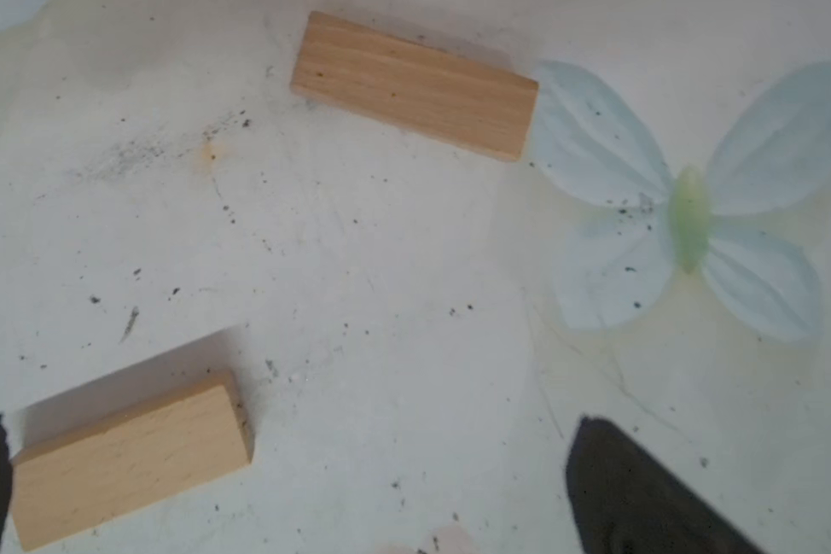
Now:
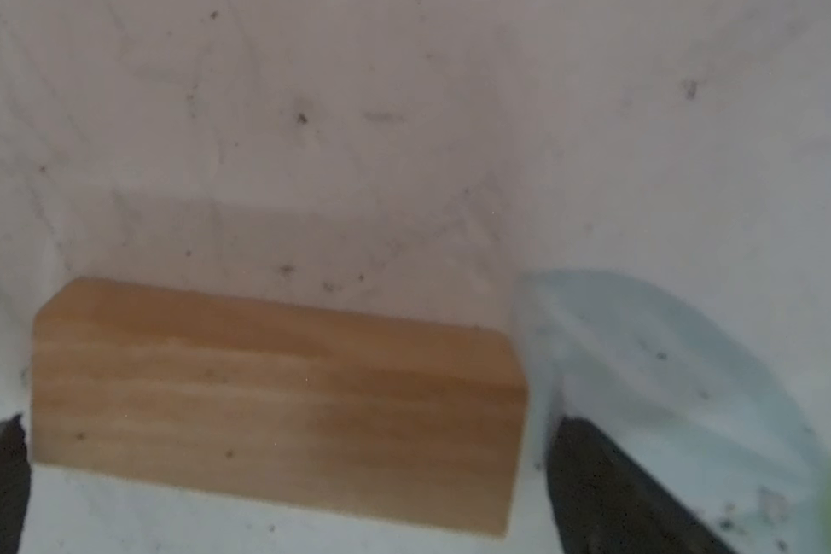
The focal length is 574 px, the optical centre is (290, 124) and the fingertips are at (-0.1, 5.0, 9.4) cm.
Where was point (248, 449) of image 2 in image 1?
[403, 93]
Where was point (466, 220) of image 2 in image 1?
[512, 28]
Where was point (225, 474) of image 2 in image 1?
[389, 105]
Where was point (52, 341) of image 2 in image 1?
[317, 24]
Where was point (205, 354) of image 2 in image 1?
[392, 42]
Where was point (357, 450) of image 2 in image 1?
[455, 101]
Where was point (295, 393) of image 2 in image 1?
[430, 68]
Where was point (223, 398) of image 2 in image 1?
[396, 65]
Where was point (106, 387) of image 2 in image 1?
[339, 50]
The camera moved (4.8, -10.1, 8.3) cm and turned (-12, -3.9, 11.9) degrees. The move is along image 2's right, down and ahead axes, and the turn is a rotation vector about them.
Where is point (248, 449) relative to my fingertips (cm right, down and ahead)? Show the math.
Same point in image 1: (403, 93)
Lens distortion: small
With the camera's turn undone = (403, 93) rotated by (12, 3.9, -11.9) degrees = (427, -60)
Parallax in y = -60 - 449 = -509 px
Pixels from centre = -60 - 124 = -184 px
Depth = (focal length * move down - pixels from centre * move ahead) / parallax = (574 * (-10.1) - (-184) * 8.3) / (-509) = (-5797.4 - (-1527.2)) / (-509) = -4270.2 / (-509) = 8.4 cm
Right of the camera ~ -0.6 cm
Down from the camera ~ 4.4 cm
Offset = (right, down, depth) - fingertips = (-0.6, 4.4, 8.4) - (-0.1, 5.0, 9.4) = (-0.5, -0.6, -1.0) cm
If I closed now, would that point be between the fingertips? maybe
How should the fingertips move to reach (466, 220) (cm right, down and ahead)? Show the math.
Same point in image 1: (512, 28)
Lens distortion: small
With the camera's turn undone = (512, 28) rotated by (12, 3.9, -11.9) degrees = (535, -160)
Parallax in y = -160 - 220 = -380 px
Pixels from centre = -160 - 124 = -284 px
Depth = (focal length * move down - pixels from centre * move ahead) / parallax = (574 * (-10.1) - (-284) * 8.3) / (-380) = (-5797.4 - (-2357.2)) / (-380) = -3440.2 / (-380) = 9.1 cm
Right of the camera = (x - centre x) * depth / focal length = (466 - 290) * 9.1 / 574 = 2.8 cm
Down from the camera = (y - centre y) * depth / focal length = (220 - 124) * 9.1 / 574 = 1.5 cm
Offset = (right, down, depth) - fingertips = (2.8, 1.5, 9.1) - (-0.1, 5.0, 9.4) = (2.9, -3.5, -0.3) cm
If I closed now, would that point be between the fingertips? no
